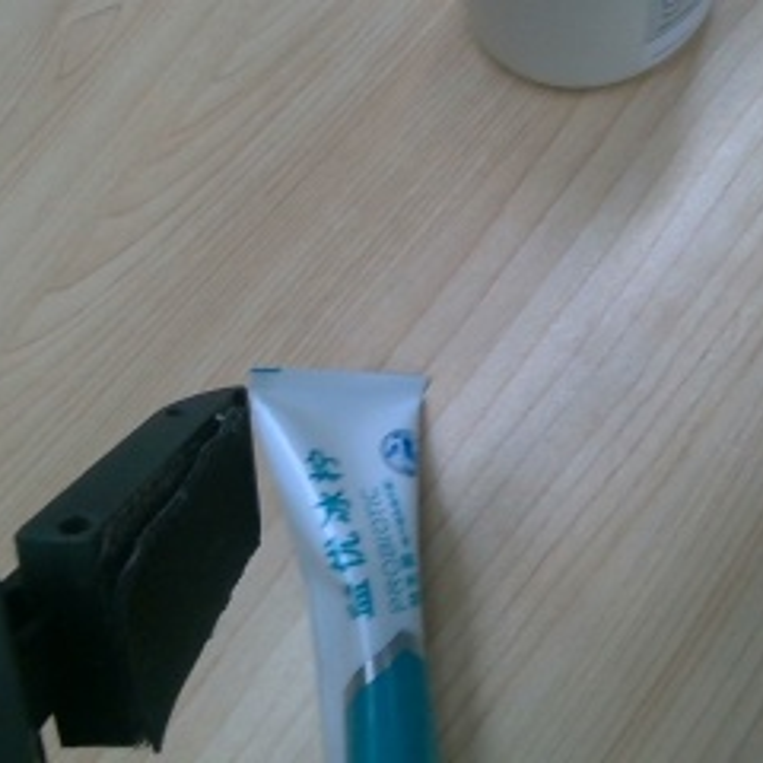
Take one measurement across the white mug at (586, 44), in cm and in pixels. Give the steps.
True size: about 5.1 cm
Edges: (481, 44), (678, 44)
Apparent size = 678 - 481 = 197 px
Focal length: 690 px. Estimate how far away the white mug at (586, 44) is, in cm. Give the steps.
Depth = focal length * true size / apparent size = 690 * 5.1 / 197 = 17.9 cm
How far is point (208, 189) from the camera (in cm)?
20.8
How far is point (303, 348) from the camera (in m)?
0.19
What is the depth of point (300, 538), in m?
0.15
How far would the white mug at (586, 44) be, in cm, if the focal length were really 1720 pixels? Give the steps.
Depth = focal length * true size / apparent size = 1720 * 5.1 / 197 = 44.5 cm
